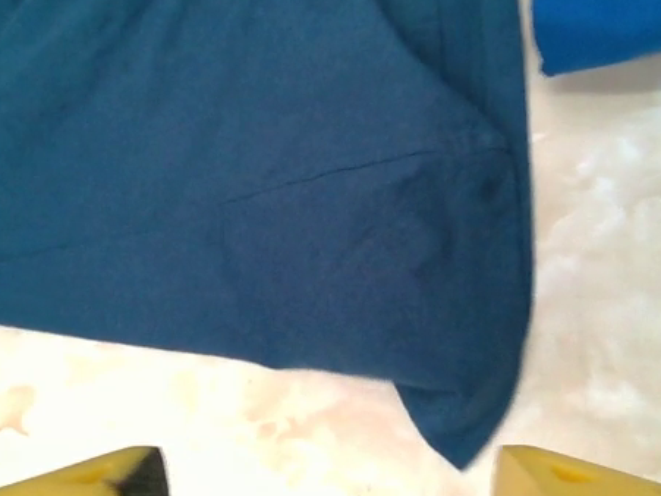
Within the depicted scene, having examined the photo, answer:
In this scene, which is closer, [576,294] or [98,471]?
[98,471]

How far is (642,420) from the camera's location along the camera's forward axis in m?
0.195

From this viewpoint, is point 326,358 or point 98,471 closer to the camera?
point 98,471

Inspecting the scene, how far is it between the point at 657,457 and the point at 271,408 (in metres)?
0.144

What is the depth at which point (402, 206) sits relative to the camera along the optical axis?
0.831 ft

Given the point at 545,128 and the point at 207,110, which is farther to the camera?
the point at 207,110

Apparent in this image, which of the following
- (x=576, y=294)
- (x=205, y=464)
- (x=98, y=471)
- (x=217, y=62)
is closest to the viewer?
(x=98, y=471)

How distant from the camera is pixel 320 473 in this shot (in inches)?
8.90

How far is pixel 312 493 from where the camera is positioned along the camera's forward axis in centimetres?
22.3

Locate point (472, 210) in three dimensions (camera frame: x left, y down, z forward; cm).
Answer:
(-5.9, -1.6, 24.2)

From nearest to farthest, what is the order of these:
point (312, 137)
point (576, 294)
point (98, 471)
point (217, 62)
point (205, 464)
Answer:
point (98, 471) < point (576, 294) < point (205, 464) < point (312, 137) < point (217, 62)

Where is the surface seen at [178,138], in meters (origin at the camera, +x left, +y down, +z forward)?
(0.083, -0.059, 0.313)

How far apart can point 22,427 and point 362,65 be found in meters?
0.250

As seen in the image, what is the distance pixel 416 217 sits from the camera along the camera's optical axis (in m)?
0.249

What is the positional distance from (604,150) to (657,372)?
9.3 cm

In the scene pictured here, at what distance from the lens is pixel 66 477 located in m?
0.078

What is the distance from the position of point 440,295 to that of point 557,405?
0.194ft

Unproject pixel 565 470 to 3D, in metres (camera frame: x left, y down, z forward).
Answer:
(-0.033, 0.031, 0.080)

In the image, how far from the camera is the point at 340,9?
305mm

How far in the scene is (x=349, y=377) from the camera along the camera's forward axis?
23.8cm

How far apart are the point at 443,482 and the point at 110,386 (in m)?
0.165

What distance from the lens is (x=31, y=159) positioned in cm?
35.2

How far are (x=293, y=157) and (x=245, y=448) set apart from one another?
136 mm
